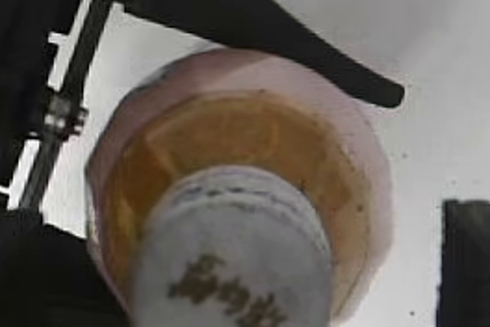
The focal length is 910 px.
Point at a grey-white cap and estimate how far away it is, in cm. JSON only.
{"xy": [232, 270], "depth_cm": 13.1}
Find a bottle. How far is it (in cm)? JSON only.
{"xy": [240, 173], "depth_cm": 14.3}
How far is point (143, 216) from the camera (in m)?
0.172
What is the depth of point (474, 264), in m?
0.102
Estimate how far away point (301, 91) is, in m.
0.184
